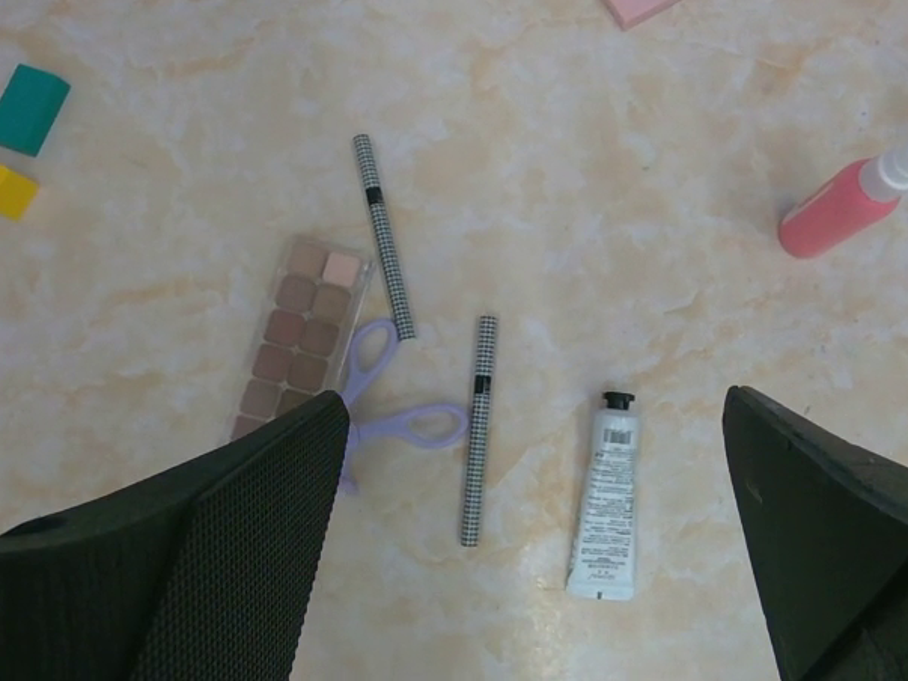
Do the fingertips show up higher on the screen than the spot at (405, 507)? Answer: Yes.
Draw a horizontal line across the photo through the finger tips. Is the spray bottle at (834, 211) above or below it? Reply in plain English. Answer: The spray bottle at (834, 211) appears above the finger tips in the photo.
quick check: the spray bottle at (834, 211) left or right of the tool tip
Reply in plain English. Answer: With respect to the fingers, the spray bottle at (834, 211) is located on the right.
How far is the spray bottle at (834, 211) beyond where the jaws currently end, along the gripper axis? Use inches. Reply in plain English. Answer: For the fingertips to be even with the spray bottle at (834, 211), the arm must advance 7.3 inches.
